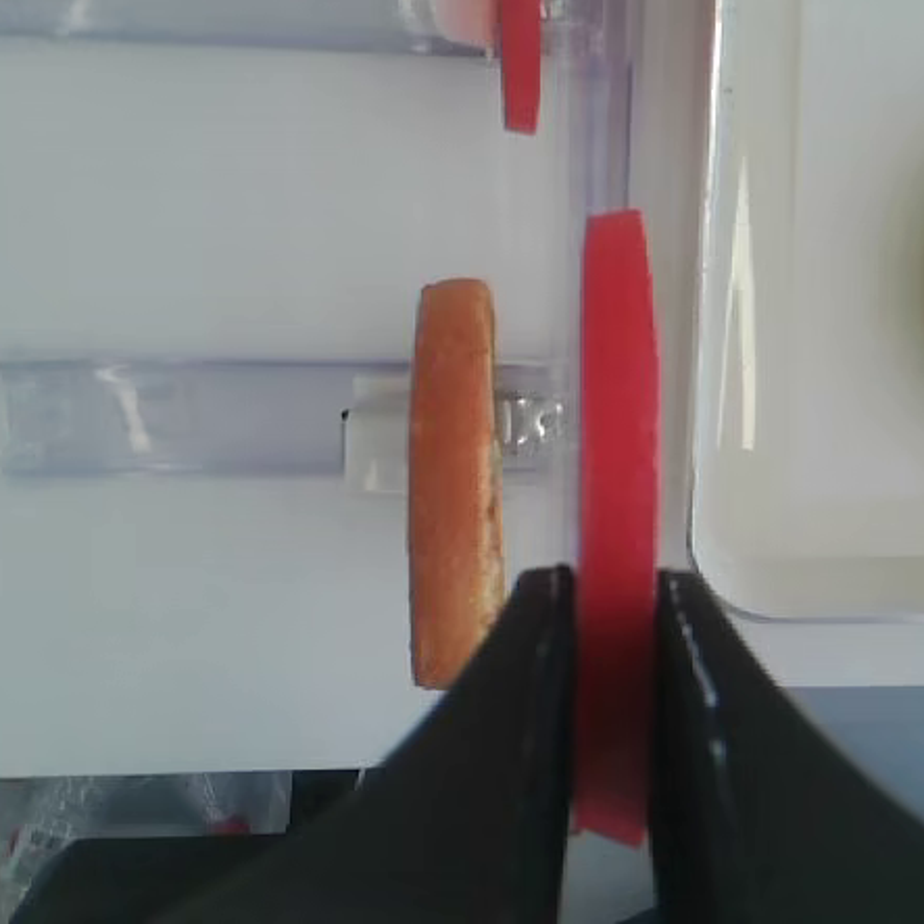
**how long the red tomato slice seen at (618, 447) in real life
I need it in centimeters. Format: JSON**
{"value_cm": 6.5}

